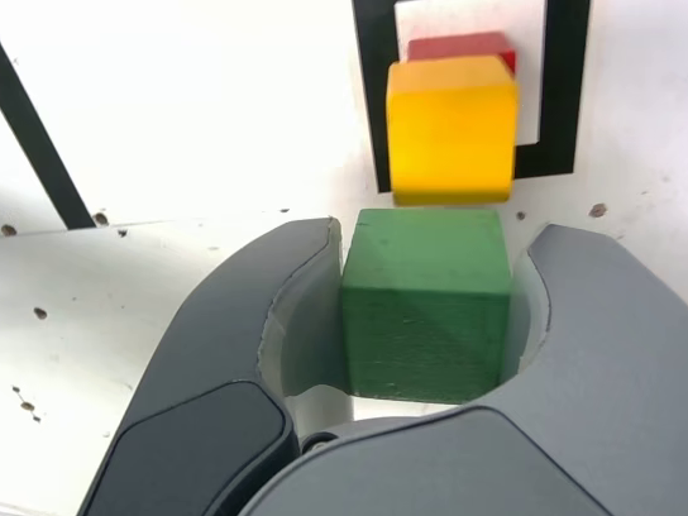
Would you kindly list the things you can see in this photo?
I can see a green cube, a yellow cube, a red block, grey gripper fingers and black strips on a white, speckled surface.

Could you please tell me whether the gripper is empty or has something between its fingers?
The gripper has something between its fingers.

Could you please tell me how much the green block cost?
Sorry, I can't tell from the photo.

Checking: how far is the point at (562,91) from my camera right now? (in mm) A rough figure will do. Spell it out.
two hundred twenty-four millimetres

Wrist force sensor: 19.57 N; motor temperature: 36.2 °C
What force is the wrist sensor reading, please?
It reads 19.57 N.

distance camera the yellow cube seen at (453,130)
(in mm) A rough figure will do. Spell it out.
one hundred fifty-three millimetres

